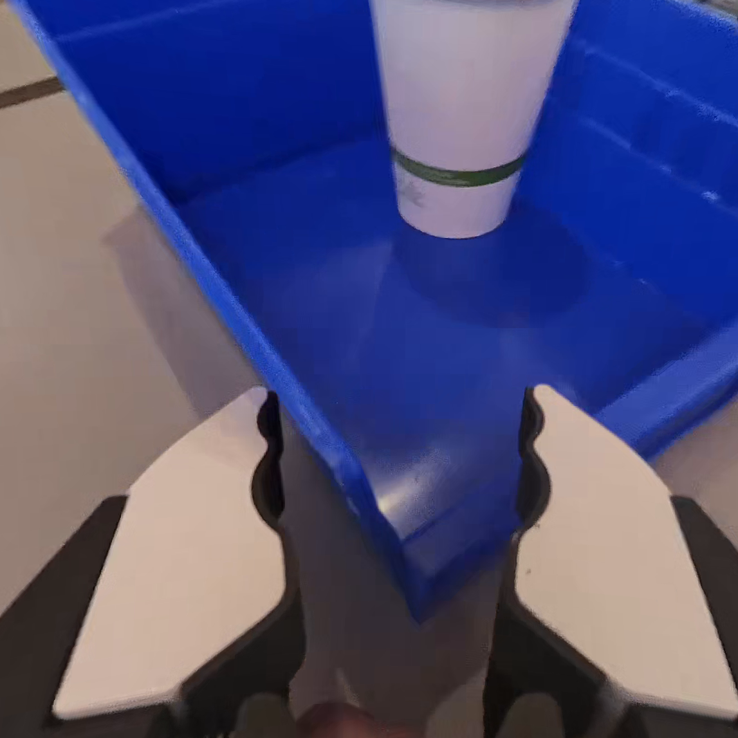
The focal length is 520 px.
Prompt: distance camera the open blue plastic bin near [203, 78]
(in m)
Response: 0.294 m

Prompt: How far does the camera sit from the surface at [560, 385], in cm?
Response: 22.1 cm

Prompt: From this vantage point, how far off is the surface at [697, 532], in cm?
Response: 7.6 cm

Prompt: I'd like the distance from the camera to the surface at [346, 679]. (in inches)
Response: 6.0 in

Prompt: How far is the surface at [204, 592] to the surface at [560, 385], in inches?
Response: 7.3 in

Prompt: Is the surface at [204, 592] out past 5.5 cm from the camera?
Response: yes

